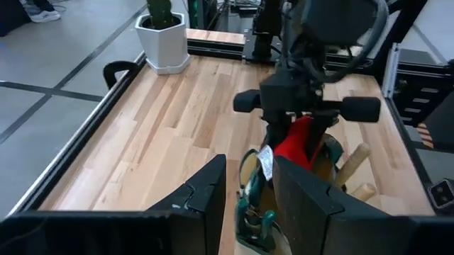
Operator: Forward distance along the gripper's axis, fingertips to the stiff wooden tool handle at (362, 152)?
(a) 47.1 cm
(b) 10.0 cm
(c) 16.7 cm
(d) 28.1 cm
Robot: c
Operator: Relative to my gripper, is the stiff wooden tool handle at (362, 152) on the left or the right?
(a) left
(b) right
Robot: b
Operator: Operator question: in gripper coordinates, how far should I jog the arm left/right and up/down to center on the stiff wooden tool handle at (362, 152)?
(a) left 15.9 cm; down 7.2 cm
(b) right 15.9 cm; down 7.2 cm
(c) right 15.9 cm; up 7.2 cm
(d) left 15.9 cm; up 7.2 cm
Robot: b
